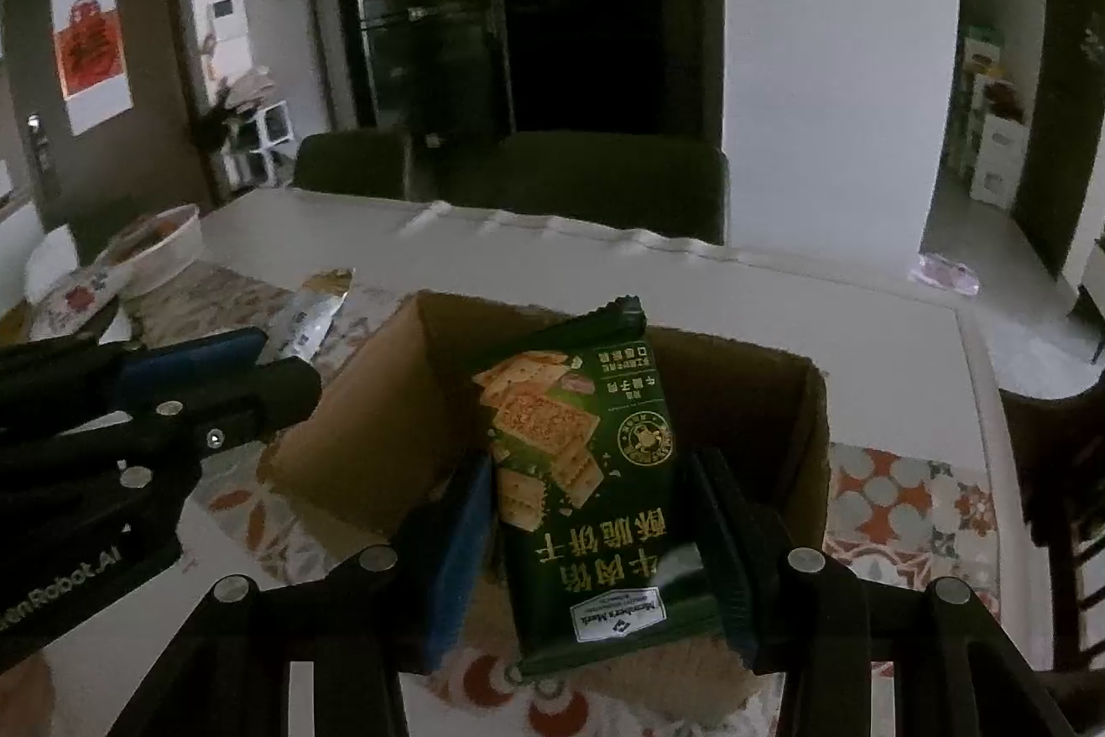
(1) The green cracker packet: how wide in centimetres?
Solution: 4.0
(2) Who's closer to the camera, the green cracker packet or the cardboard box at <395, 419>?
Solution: green cracker packet
